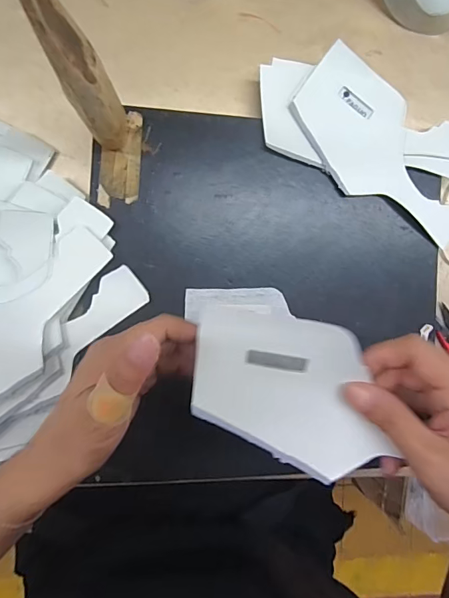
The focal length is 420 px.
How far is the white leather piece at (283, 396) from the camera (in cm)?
24.4
